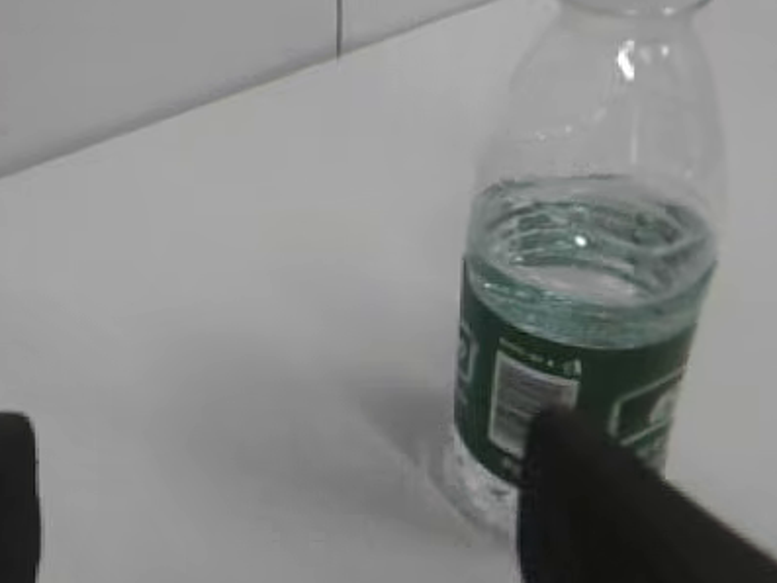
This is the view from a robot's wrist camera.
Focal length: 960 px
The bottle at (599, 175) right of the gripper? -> yes
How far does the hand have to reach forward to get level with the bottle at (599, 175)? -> 11.5 centimetres
